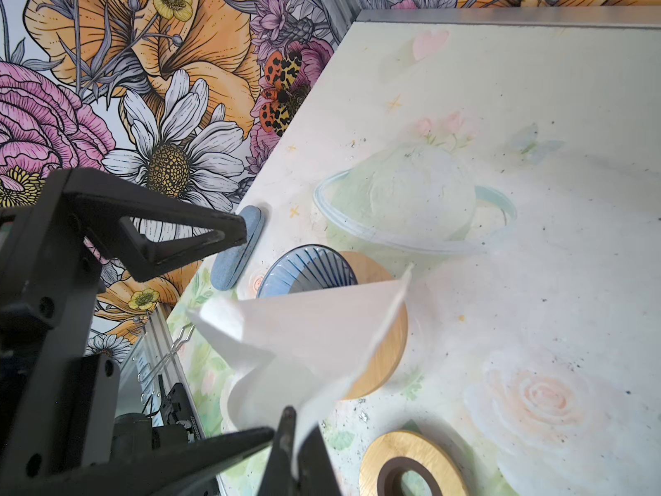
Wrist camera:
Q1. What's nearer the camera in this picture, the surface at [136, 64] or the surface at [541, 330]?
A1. surface at [541, 330]

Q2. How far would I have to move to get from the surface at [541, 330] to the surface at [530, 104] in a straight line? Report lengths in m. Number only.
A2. 0.23

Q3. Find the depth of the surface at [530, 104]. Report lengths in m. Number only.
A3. 0.35

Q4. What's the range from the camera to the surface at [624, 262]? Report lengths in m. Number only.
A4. 0.27

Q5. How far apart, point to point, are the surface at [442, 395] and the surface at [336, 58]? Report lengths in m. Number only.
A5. 0.56

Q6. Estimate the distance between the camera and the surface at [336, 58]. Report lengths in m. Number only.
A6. 0.55

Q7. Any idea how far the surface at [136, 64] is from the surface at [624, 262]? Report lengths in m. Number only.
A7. 0.64

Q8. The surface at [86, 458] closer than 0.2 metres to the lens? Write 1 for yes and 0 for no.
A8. 1

